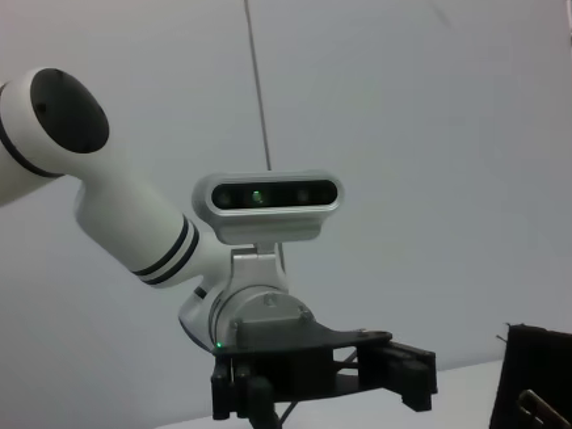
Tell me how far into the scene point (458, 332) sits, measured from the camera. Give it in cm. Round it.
97 centimetres
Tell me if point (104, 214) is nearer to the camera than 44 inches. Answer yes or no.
yes
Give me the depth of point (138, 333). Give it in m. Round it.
0.89 metres
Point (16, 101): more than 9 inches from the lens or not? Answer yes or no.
yes
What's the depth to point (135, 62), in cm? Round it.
88 centimetres
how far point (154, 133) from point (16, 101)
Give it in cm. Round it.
40 centimetres
